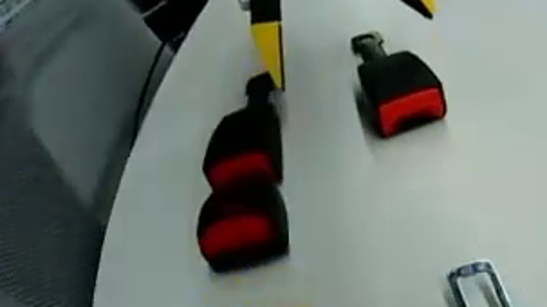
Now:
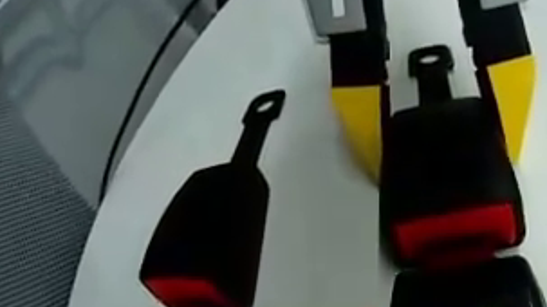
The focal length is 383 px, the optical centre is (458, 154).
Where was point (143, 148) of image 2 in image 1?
[156, 130]
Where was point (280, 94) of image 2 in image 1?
[270, 76]
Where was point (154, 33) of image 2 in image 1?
[141, 51]
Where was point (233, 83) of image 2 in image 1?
[226, 77]
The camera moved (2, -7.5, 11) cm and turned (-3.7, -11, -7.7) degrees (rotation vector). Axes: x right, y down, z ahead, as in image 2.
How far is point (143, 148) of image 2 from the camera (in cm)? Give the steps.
In image 1: (156, 130)
Lens distortion: too large to triangulate
Estimated depth ≈ 22.7 cm
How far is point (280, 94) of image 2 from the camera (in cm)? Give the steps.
In image 1: (270, 76)
Lens distortion: too large to triangulate
Estimated depth ≈ 23.8 cm
